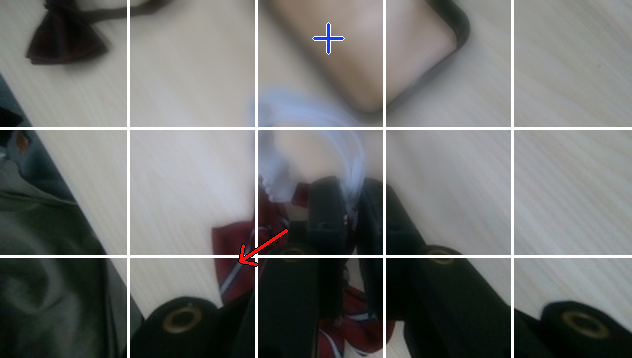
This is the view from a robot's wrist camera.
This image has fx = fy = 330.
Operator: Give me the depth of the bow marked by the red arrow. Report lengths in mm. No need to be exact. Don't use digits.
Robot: two hundred forty-five millimetres
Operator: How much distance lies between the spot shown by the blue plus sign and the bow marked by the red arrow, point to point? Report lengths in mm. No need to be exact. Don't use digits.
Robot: one hundred eighty-four millimetres
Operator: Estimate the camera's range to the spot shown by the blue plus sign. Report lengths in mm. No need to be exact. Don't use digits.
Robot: two hundred fifty-one millimetres
